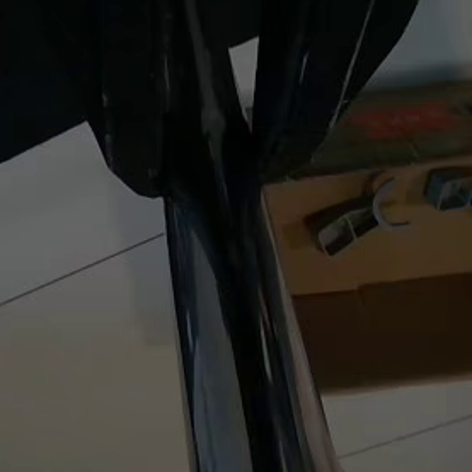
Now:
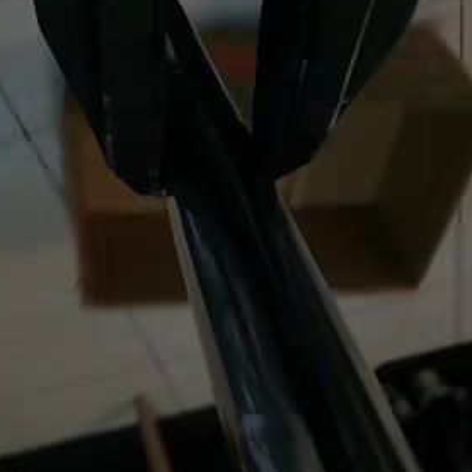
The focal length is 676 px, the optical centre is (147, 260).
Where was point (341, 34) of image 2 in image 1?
on the gripper
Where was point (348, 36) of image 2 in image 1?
on the gripper
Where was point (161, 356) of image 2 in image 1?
[338, 454]
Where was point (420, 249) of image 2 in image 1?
out of view
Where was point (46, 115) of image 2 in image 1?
hidden
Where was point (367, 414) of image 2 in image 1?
on the gripper
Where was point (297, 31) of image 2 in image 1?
on the gripper
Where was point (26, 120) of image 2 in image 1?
hidden
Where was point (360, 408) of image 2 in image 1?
on the gripper
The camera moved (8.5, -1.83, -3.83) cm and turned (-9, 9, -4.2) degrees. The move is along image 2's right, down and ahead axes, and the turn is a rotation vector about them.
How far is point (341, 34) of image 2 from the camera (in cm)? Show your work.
In image 1: it moves with the camera, so can't triangulate
Depth ≈ 7.2 cm
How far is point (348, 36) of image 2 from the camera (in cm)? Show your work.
In image 1: it moves with the camera, so can't triangulate
Depth ≈ 7.3 cm
